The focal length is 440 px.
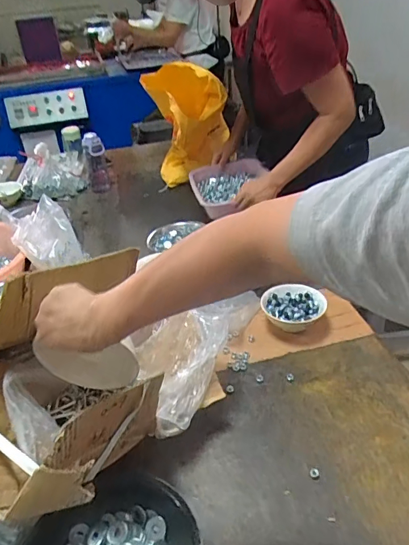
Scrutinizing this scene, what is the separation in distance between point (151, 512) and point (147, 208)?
96.0 cm

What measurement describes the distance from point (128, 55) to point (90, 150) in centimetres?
94.3

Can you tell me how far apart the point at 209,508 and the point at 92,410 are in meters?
0.239

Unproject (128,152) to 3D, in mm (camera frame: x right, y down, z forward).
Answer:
(-263, -417, 1511)

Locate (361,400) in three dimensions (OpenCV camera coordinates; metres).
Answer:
(0.267, 0.218, 0.741)

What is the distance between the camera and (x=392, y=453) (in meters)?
0.659

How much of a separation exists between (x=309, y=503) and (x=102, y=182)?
109.7 cm

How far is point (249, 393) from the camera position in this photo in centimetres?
76.9

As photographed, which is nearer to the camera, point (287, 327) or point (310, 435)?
point (310, 435)

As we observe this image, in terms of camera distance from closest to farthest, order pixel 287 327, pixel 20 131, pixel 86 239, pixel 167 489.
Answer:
pixel 167 489
pixel 287 327
pixel 86 239
pixel 20 131

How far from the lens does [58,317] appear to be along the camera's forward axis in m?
0.461

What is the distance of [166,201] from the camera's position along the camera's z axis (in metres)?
1.393

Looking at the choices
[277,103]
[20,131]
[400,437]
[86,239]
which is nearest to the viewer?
[400,437]

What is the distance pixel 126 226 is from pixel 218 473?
2.722ft

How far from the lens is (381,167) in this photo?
253mm

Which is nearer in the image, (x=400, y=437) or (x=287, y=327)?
(x=400, y=437)

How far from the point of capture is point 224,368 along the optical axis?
812 millimetres

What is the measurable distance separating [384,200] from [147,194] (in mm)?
1214

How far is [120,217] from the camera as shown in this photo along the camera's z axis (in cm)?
133.3

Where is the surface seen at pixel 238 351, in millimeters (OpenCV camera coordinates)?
(67, 153, 848)

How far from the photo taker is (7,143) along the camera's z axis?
1872 mm

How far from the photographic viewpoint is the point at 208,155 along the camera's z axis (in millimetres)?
1389

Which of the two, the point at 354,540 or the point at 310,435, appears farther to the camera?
the point at 310,435
